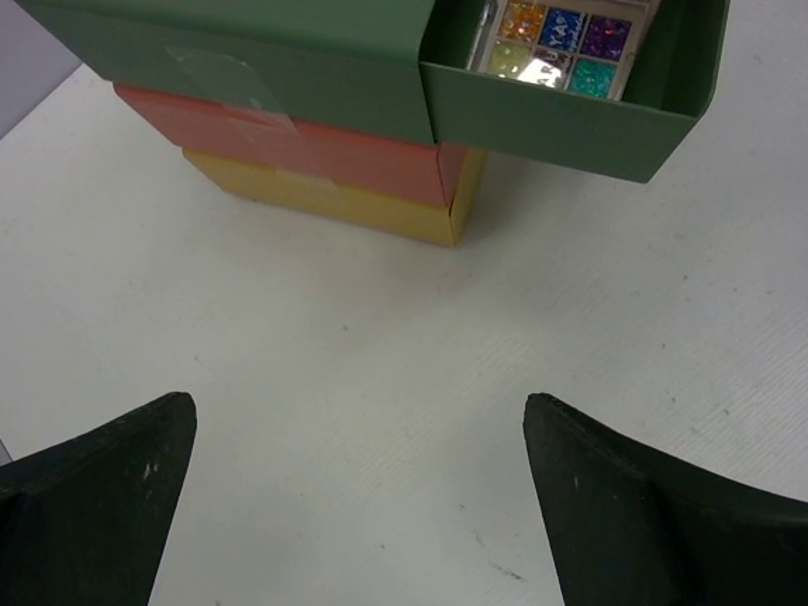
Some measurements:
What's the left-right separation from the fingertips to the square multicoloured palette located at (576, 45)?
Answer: 9.4 cm right
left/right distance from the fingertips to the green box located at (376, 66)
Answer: 0.5 cm right
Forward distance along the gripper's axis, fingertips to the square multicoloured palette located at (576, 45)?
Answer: 17.5 cm
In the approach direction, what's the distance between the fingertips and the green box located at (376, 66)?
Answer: 13.7 cm
